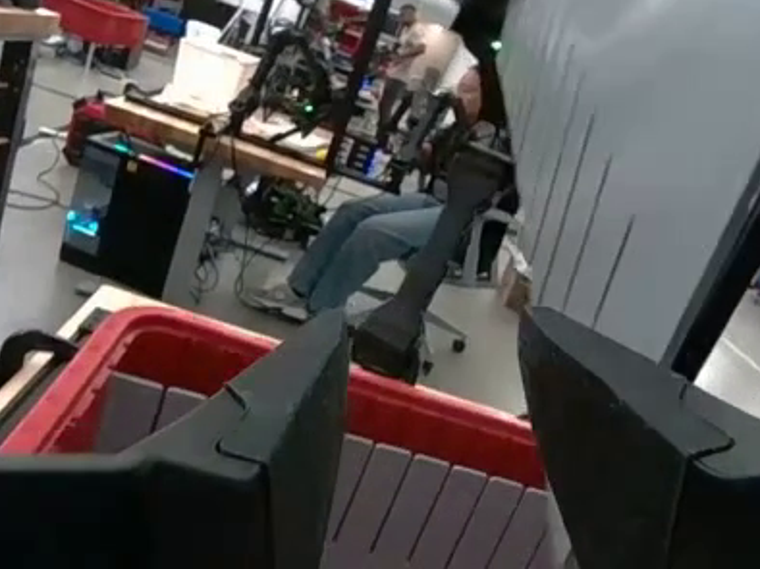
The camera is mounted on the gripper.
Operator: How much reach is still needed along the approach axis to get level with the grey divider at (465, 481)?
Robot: 300 mm
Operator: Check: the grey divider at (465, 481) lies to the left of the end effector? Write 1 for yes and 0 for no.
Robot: 0
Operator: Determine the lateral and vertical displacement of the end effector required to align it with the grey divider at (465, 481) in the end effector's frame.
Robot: right 55 mm and down 304 mm
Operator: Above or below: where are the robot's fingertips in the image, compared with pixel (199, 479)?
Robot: above
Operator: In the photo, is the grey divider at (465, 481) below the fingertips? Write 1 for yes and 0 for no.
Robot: 1
